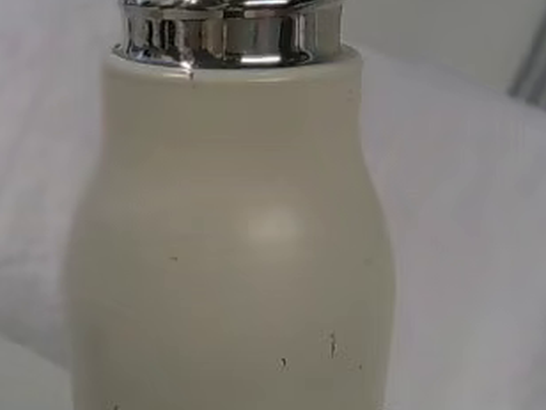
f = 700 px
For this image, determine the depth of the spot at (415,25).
Around 751 mm.
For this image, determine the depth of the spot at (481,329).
Around 525 mm.
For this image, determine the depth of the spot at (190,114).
Around 112 mm.
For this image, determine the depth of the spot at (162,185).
Around 115 mm.
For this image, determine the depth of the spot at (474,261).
Around 521 mm.
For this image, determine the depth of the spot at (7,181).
Around 597 mm.
